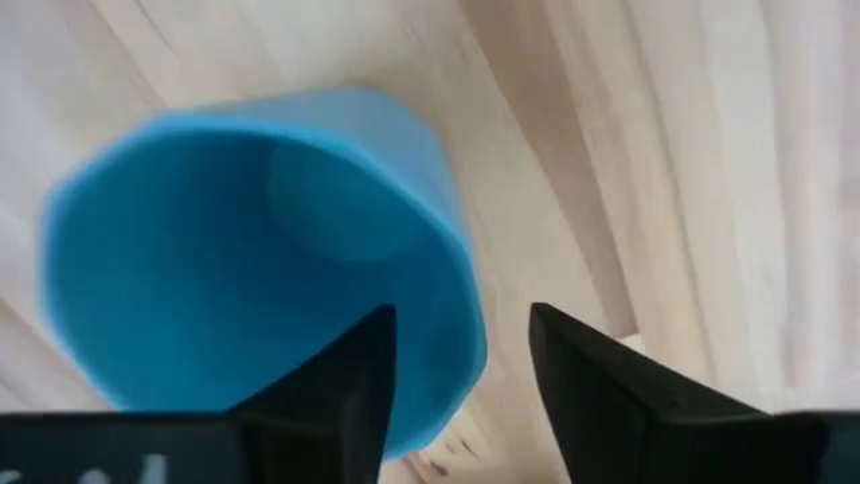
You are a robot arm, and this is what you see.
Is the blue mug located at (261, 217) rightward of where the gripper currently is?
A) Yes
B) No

B

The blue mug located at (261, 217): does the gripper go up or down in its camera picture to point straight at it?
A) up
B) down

A

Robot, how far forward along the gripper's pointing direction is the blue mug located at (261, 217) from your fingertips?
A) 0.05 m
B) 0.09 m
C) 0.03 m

A

